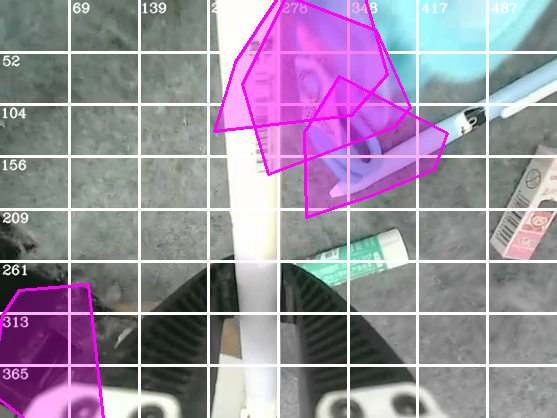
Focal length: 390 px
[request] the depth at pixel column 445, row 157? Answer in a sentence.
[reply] The distance from the camera to pixel column 445, row 157 is 20.1 centimeters.
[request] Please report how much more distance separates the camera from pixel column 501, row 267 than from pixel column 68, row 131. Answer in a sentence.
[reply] The extra depth of pixel column 501, row 267 over pixel column 68, row 131 is 3.4 centimeters.
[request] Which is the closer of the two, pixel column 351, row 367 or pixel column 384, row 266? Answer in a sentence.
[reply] Out of pixel column 351, row 367 and pixel column 384, row 266, closest to the camera is pixel column 351, row 367.
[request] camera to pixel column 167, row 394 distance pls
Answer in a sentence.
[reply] Seen from the camera, pixel column 167, row 394 lies at a depth of 7.8 centimeters.
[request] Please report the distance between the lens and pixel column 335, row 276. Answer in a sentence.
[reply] Pixel column 335, row 276 appears at a camera distance of 21.3 centimeters.
